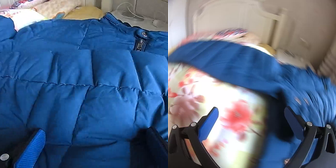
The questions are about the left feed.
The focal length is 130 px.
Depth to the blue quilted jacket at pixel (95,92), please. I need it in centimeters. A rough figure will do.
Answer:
12 centimeters
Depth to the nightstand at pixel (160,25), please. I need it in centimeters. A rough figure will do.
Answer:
66 centimeters
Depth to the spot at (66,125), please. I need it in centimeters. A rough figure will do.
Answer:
10 centimeters
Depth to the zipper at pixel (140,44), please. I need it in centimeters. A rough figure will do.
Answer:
20 centimeters
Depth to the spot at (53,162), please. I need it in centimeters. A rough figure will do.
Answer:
9 centimeters
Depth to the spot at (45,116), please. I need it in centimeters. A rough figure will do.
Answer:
11 centimeters
